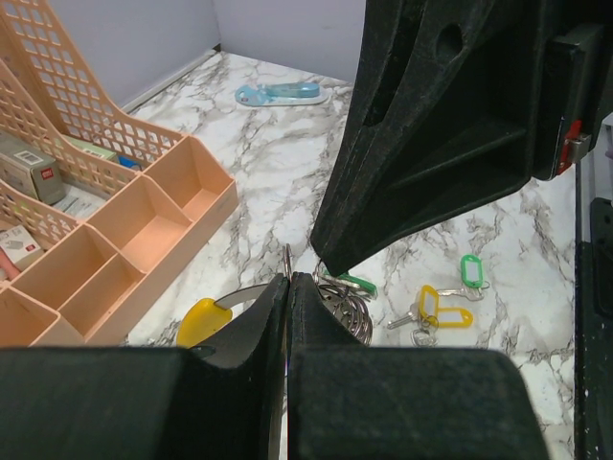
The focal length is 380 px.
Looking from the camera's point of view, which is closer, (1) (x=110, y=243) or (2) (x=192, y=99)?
(1) (x=110, y=243)

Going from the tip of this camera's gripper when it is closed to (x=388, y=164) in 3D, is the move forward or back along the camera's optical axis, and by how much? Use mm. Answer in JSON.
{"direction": "back", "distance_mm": 35}

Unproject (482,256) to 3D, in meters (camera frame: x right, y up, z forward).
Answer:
(0.209, -0.026, 0.453)

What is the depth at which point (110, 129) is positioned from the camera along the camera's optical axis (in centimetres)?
51.0

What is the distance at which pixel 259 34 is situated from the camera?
0.791 metres

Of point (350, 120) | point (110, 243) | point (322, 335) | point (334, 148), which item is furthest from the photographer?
point (334, 148)

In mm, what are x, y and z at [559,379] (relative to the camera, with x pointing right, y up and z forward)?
(240, -139, 357)

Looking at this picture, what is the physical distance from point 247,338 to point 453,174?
0.323 ft

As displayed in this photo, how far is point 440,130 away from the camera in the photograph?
0.121 metres

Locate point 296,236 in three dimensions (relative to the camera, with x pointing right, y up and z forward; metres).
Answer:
(-0.017, -0.001, 0.468)

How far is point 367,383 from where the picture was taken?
3.2cm

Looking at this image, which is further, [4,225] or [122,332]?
[4,225]

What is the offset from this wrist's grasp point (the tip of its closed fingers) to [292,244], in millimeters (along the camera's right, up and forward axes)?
(-14, 7, 309)

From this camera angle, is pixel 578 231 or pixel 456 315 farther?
pixel 578 231

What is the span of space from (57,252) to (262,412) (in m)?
0.355

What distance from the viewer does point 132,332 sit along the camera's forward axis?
1.241 feet

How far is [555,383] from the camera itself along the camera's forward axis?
1.162 feet

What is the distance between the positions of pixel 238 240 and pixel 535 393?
1.147 ft

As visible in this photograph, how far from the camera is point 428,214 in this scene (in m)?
0.138

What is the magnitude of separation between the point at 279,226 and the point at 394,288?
16.1 centimetres

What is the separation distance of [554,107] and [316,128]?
20.78 inches

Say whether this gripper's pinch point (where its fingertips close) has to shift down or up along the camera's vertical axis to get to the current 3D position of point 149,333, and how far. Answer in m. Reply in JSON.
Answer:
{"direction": "down", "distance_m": 0.081}

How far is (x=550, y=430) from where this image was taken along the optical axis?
32.8 cm

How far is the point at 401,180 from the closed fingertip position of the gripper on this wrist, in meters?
0.058

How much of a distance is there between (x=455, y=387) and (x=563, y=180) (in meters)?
0.641

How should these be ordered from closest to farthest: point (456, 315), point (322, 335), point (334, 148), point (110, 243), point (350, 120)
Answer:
point (322, 335), point (350, 120), point (110, 243), point (456, 315), point (334, 148)

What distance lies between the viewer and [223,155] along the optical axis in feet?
1.863
